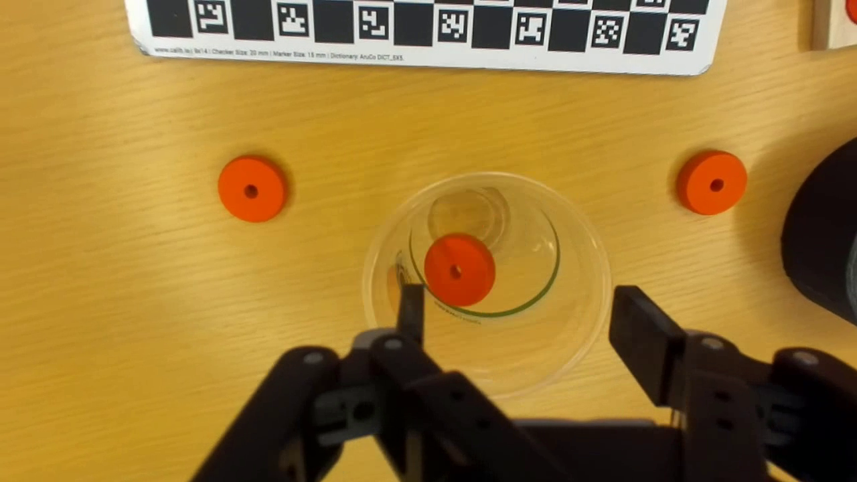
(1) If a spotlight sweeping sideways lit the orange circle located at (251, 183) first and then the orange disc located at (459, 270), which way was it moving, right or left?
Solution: Right.
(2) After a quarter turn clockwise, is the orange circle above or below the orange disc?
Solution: Above.
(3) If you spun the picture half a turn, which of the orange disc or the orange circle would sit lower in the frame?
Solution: The orange circle.
